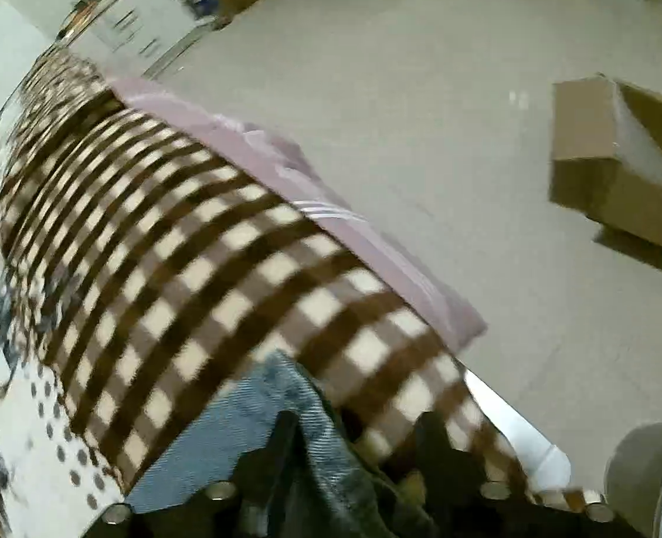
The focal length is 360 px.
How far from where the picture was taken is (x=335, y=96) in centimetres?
79.2

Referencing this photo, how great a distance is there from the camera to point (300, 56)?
3.015ft

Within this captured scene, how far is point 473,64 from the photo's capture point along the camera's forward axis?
0.72 m

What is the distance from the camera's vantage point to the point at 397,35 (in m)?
0.84

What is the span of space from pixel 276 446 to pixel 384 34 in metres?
1.05

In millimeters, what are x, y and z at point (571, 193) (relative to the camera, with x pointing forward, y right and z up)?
(526, 412, 150)

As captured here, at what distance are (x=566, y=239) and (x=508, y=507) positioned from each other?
58.2 cm

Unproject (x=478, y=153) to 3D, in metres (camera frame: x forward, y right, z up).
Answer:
(0.622, 0.269, 0.226)

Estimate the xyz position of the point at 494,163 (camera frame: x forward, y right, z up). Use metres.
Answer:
(0.603, 0.294, 0.203)

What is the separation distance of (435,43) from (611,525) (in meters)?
1.00

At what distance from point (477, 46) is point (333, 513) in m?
0.99

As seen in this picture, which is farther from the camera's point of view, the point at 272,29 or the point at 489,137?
the point at 272,29

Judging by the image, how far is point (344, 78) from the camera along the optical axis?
811 mm

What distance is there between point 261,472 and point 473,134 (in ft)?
2.33

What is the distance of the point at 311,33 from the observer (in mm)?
965

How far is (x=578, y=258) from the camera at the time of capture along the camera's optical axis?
1.617 ft

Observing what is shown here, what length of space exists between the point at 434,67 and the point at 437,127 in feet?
0.70

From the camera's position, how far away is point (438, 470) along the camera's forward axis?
0.07 m

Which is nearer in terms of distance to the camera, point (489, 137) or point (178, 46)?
point (489, 137)

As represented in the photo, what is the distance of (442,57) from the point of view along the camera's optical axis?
2.473ft
